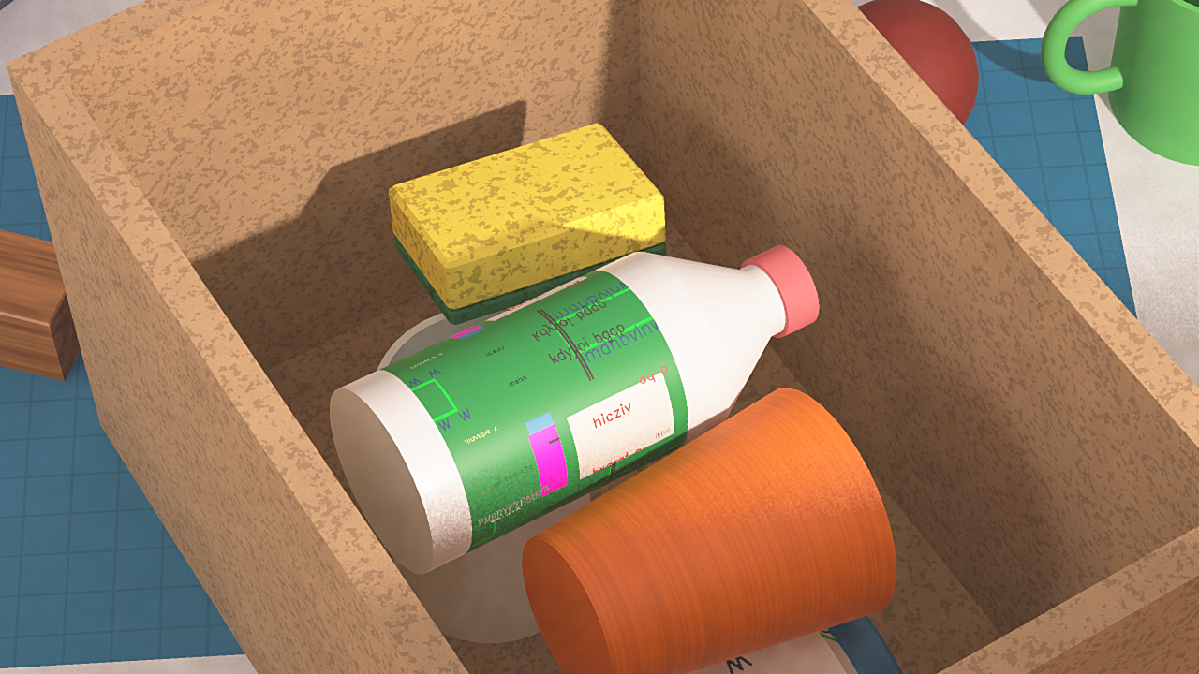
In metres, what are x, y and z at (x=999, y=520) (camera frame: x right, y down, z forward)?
(0.145, 0.066, 1.137)

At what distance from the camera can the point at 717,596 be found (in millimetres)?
1021

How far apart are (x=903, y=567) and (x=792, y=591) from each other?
179mm

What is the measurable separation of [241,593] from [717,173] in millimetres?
254

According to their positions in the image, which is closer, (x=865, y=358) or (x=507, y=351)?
(x=507, y=351)

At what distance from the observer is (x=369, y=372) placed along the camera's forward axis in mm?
1261

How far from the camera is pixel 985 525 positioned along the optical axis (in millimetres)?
1150

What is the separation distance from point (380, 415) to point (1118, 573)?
0.798 feet

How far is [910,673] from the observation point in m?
1.175

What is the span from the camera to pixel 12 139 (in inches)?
52.76

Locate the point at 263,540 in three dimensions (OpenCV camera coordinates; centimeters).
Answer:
(-11.2, 6.8, 104.8)

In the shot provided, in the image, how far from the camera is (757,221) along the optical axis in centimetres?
121.6

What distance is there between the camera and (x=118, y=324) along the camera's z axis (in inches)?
43.68

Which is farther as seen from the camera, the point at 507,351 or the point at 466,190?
the point at 466,190

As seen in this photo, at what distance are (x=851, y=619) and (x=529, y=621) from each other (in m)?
0.161

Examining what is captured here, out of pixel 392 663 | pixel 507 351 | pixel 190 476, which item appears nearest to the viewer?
pixel 392 663

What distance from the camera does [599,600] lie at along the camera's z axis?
39.76 inches

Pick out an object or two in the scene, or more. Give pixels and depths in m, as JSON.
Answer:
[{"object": "sponge", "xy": [525, 221], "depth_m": 1.132}, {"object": "bottle", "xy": [557, 397], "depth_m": 1.032}]
